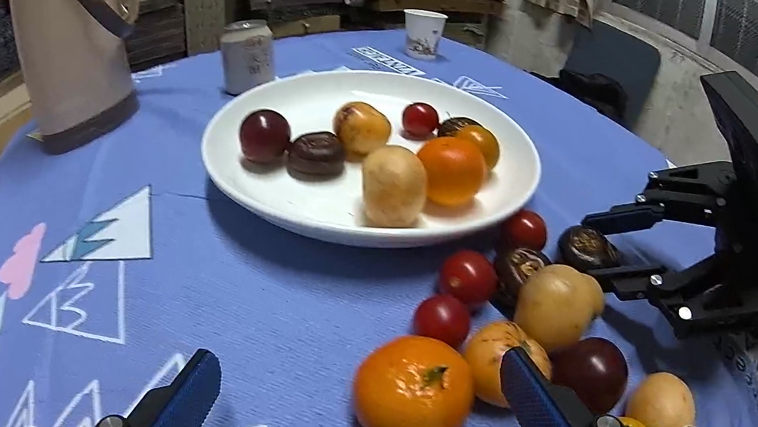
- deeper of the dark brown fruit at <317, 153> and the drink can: The drink can
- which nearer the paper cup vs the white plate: The white plate
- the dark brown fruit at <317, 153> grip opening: 3.9 cm
